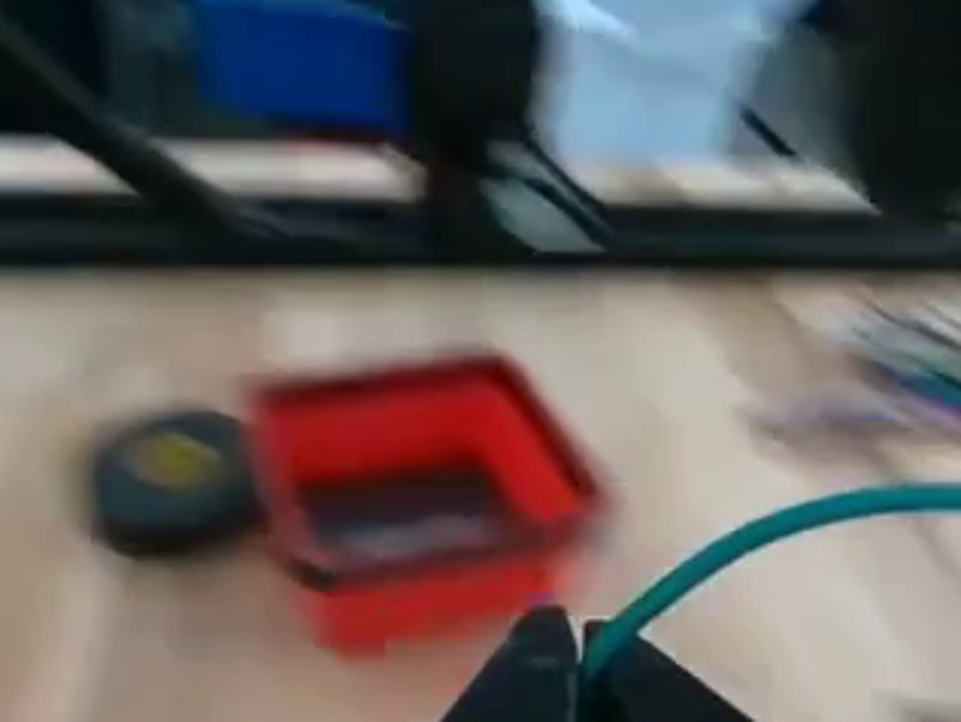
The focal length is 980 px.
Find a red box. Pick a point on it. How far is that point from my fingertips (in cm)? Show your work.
Where the fingertips would meet: at (583, 655), depth: about 10.9 cm
Red box: at (431, 495), depth: about 41.0 cm
Ahead = object depth - fingertip depth = 41.0 - 10.9 = 30.1 cm
Right of the fingertips: about -3.4 cm
Down from the fingertips: about -1.5 cm
Total distance = sqrt(ahead^2 + right^2 + down^2) = sqrt(30.1^2 + (-3.4)^2 + (-1.5)^2) = 30.3 cm
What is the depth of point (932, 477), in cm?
45.7
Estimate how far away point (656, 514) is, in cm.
42.3
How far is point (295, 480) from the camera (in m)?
0.405
